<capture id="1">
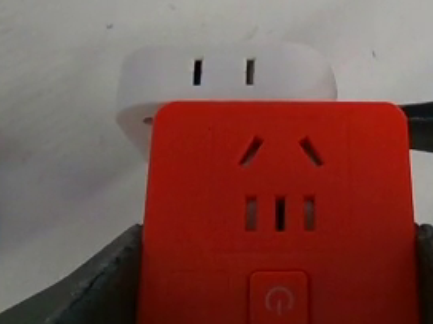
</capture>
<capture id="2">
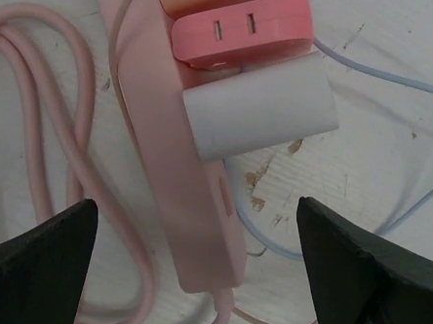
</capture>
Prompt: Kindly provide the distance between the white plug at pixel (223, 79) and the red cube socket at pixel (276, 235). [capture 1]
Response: 1.6 inches.

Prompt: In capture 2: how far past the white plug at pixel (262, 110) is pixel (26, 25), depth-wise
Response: 1.9 inches.

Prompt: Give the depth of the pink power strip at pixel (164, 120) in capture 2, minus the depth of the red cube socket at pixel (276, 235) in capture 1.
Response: 0.9 inches.

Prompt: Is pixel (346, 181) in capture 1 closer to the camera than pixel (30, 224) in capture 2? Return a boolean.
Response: True

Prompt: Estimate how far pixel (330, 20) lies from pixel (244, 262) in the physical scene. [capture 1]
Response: 8.9 inches.

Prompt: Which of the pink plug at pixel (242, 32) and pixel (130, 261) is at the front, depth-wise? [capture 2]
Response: The pink plug at pixel (242, 32).

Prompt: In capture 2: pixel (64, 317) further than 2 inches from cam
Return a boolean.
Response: True

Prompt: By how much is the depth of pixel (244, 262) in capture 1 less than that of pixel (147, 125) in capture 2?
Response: 1.0 inches.

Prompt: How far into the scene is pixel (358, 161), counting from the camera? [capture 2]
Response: 8.5 inches.

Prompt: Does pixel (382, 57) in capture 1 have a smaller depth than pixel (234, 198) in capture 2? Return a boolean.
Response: False

